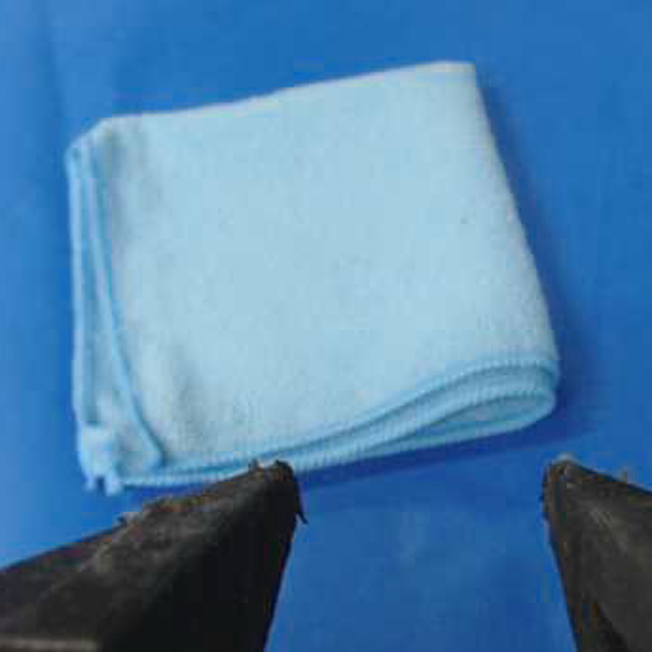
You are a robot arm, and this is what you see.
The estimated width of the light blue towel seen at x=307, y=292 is 0.145 m.
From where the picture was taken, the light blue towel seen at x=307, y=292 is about 0.389 m away.
